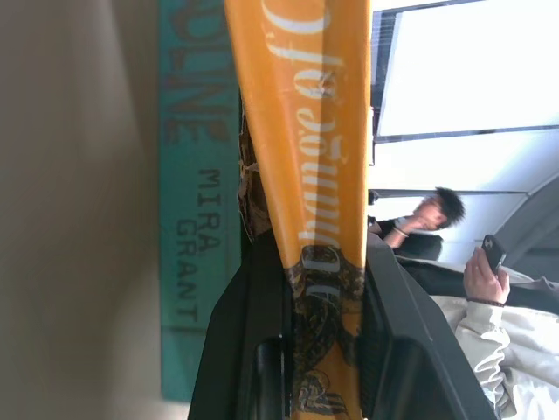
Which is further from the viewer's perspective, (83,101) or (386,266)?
(83,101)

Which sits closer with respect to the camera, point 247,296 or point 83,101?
point 247,296

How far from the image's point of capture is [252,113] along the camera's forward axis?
6.1 cm

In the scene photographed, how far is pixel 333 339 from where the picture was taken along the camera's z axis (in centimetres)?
6.8

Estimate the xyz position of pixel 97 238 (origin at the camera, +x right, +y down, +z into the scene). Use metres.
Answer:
(-0.055, 0.008, 0.103)

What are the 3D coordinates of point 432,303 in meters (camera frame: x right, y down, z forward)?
(0.028, 0.017, 0.063)

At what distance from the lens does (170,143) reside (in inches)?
5.17

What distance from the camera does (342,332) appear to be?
67 mm

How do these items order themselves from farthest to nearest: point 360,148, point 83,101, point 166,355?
point 166,355
point 83,101
point 360,148

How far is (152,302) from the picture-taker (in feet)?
0.416

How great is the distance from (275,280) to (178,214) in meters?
0.075

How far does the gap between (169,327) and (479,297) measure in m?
0.931

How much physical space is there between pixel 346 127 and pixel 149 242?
93 mm

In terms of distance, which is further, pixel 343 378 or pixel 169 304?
pixel 169 304

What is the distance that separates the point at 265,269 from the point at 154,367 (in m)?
0.087

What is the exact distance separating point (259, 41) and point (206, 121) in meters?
0.073

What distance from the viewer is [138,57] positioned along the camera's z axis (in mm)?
124

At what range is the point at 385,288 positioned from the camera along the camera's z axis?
0.063m

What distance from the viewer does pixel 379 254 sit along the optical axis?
7.1 cm

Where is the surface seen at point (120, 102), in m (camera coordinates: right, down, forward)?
(-0.054, -0.036, 0.115)

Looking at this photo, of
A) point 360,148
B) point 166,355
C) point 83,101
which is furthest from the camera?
point 166,355

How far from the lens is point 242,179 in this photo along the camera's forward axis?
0.291 feet

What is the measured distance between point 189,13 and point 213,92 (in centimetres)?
3.3
